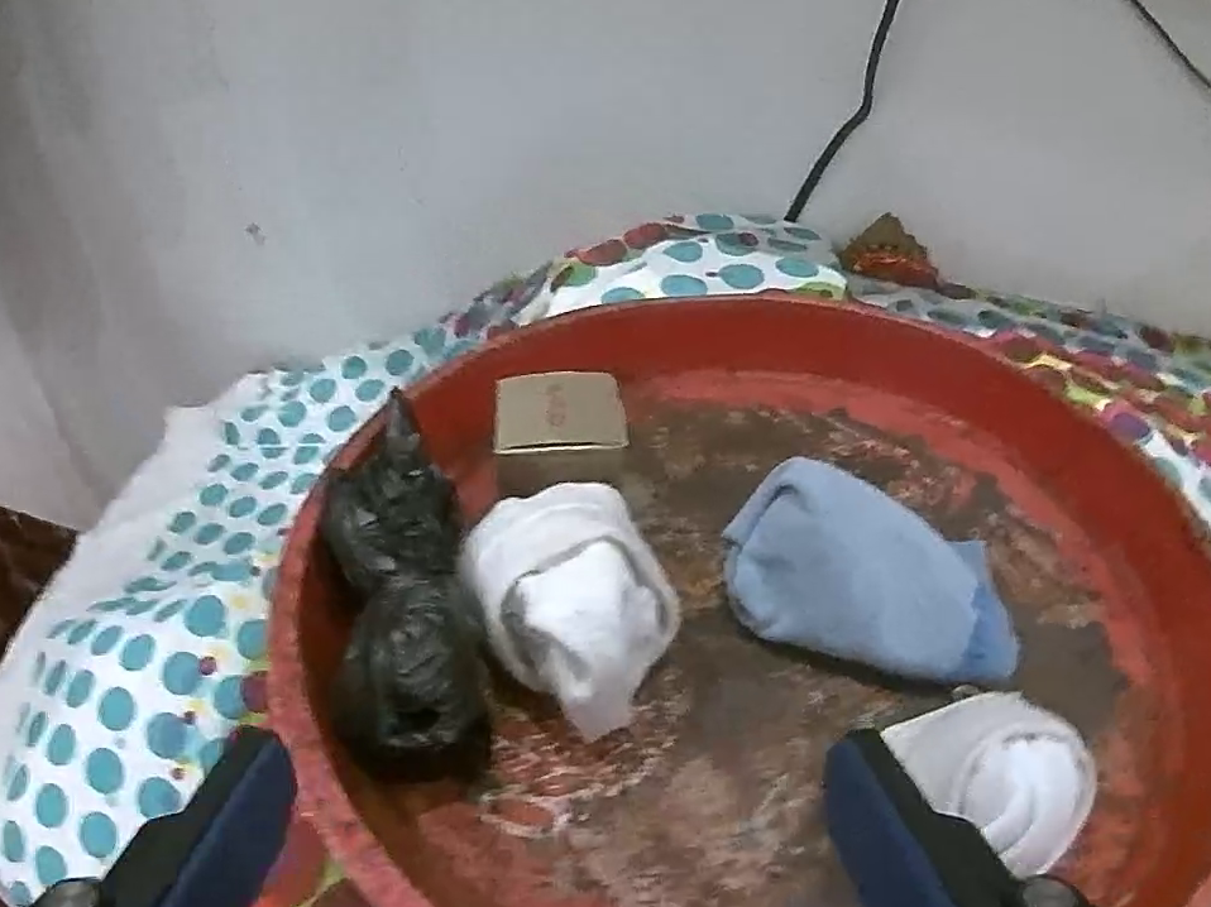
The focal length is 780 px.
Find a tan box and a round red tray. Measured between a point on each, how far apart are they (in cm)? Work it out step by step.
Tan box: pixel (558, 427), depth ≈ 26.0 cm
Round red tray: pixel (649, 900), depth ≈ 18.0 cm
Offset across the image ≈ 13.0 cm
Depth offset = 26.0 − 18.0 = 8.0 cm
Distance = √(offset across the image² + depth offset²) = √(13.0² + 8.0²) = 15.3 cm
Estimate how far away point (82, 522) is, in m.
1.08
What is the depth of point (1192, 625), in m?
0.20
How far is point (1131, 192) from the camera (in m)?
0.35
